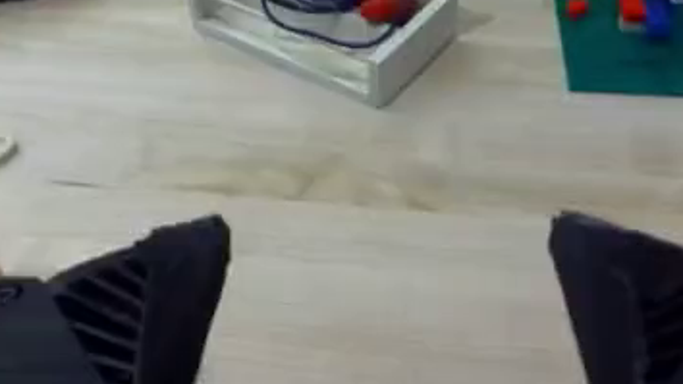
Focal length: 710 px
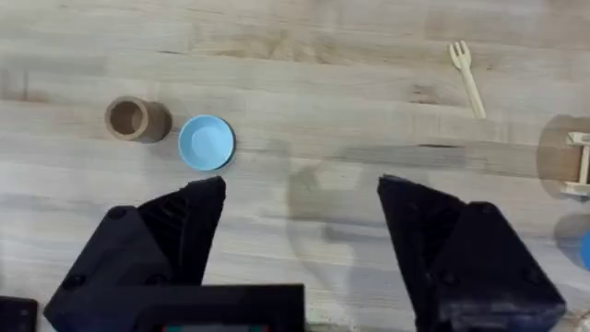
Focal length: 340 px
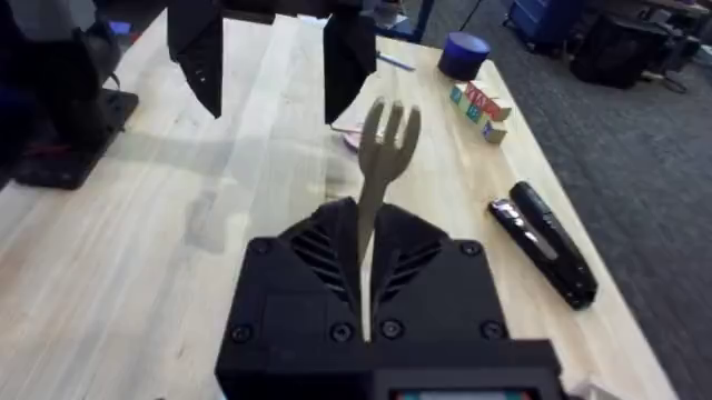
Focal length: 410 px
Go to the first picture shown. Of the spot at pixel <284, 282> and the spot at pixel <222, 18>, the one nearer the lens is the spot at pixel <284, 282>.
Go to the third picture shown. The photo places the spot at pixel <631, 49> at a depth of 323.2 centimetres.
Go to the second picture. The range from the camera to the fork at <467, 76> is 47.3 centimetres.
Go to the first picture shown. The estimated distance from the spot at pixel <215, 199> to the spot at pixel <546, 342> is 22.0 centimetres.
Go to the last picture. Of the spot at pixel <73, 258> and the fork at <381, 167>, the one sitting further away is the spot at pixel <73, 258>.
